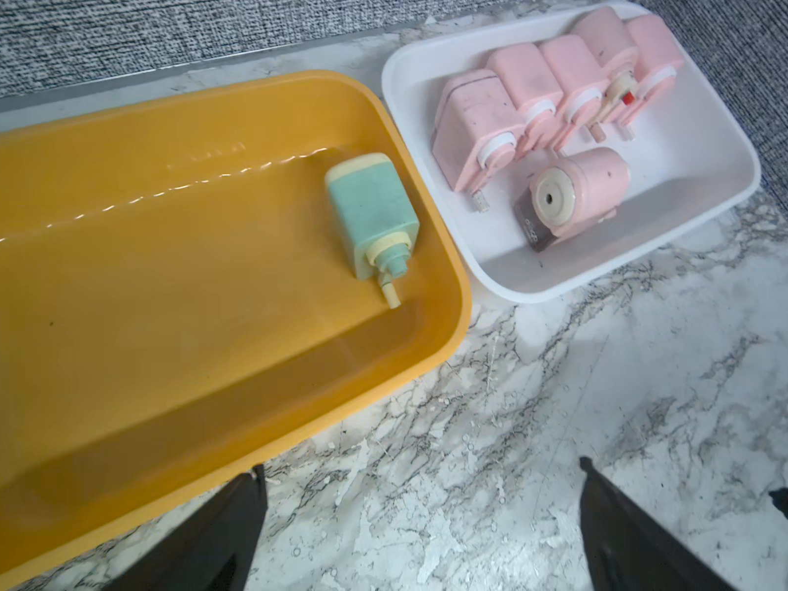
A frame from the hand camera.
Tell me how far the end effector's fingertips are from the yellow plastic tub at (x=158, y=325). about 26.0 centimetres
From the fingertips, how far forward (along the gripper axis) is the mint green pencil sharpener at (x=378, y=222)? about 16.7 centimetres
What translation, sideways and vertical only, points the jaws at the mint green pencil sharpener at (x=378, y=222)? left: 2.4 centimetres; up: 2.9 centimetres
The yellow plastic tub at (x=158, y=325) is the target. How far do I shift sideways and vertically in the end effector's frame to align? left: 20.0 centimetres; down: 4.4 centimetres
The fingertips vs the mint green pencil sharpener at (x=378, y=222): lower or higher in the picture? lower
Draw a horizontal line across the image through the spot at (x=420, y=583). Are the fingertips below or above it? above
